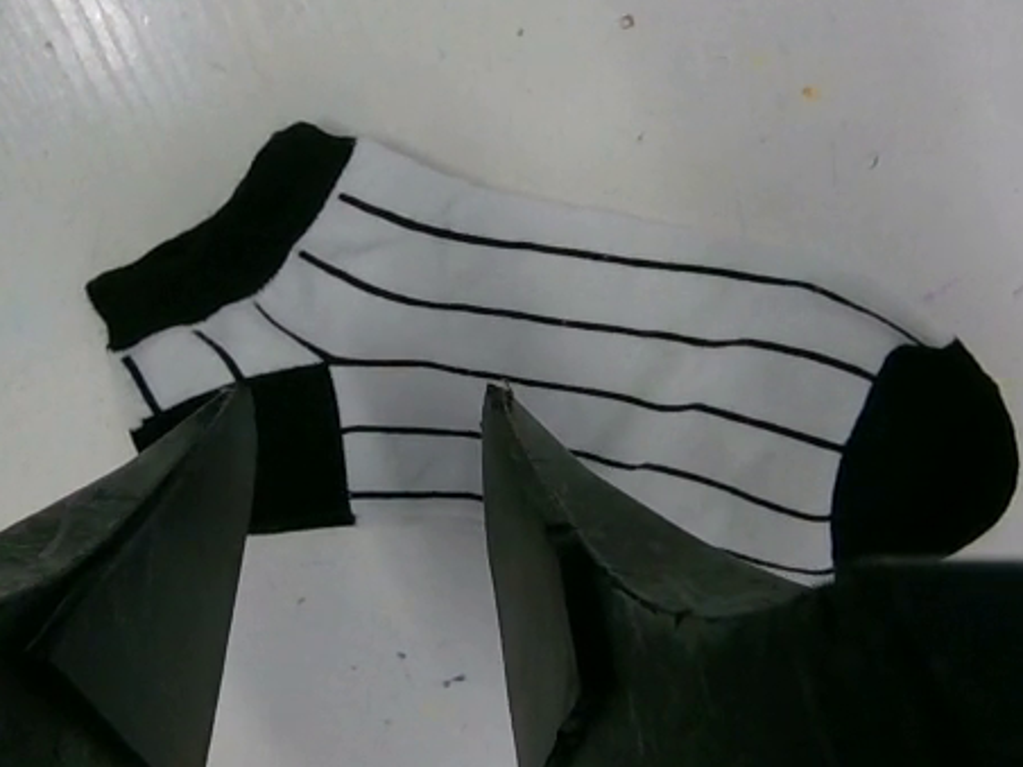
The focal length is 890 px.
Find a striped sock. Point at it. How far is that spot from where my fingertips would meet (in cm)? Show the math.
Where the fingertips would meet: at (364, 411), depth ≈ 14.9 cm
Striped sock: at (370, 288), depth ≈ 20.4 cm
Ahead = object depth − fingertip depth = 20.4 − 14.9 = 5.5 cm
Right of the fingertips ≈ -0.1 cm
Down from the fingertips ≈ -2.1 cm
Straight-line distance = √(ahead² + right² + down²) = √(5.5² + (-0.1)² + (-2.1)²) = 5.9 cm
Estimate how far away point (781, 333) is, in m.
0.209
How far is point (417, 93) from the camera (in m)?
0.192
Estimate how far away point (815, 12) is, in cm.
18.8
